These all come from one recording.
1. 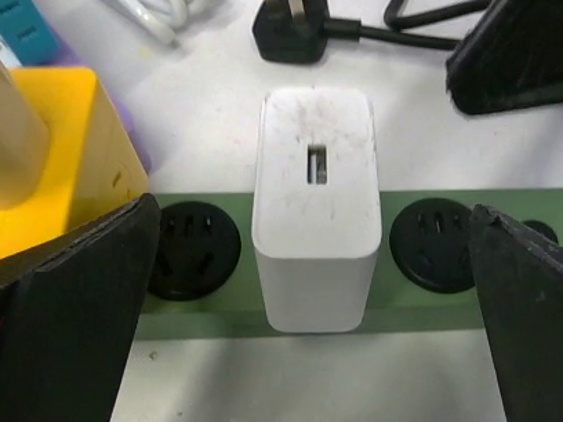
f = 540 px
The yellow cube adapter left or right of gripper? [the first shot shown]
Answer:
left
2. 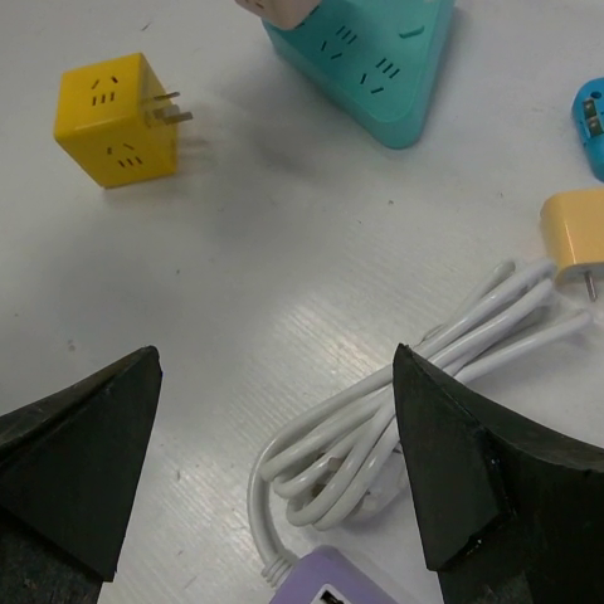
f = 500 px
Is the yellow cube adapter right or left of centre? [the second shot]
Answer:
left
